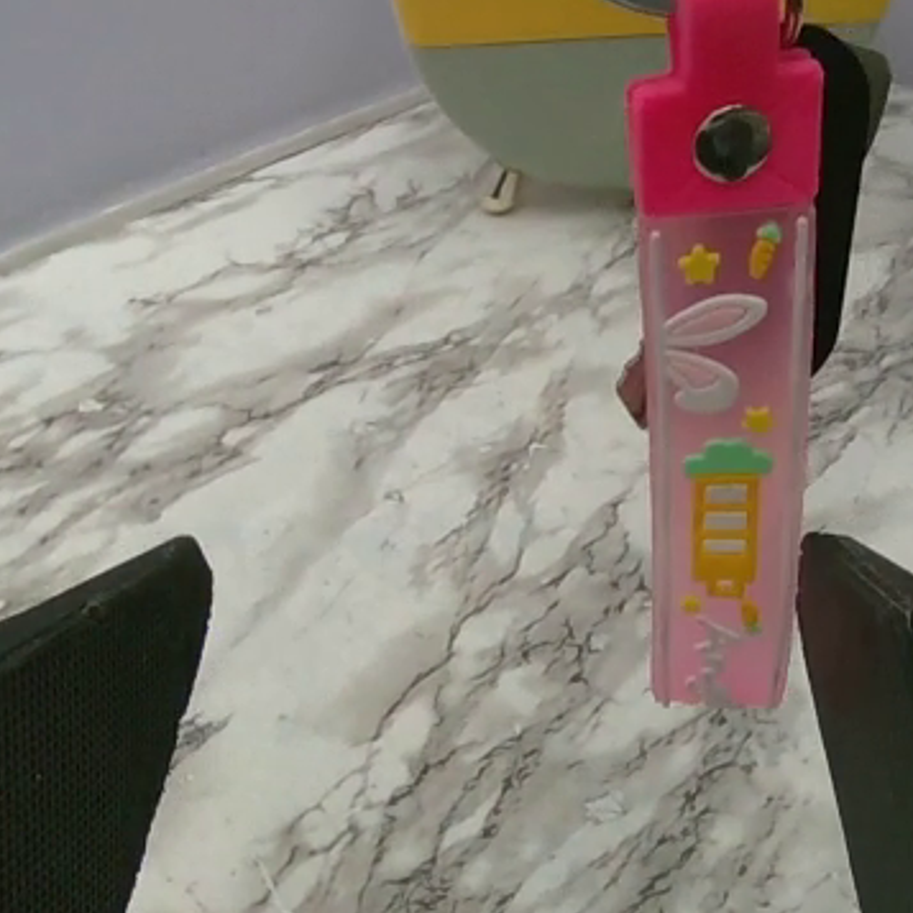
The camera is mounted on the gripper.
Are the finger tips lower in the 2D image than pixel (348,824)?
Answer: no
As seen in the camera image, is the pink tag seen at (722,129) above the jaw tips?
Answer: yes
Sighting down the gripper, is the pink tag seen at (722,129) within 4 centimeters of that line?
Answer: no
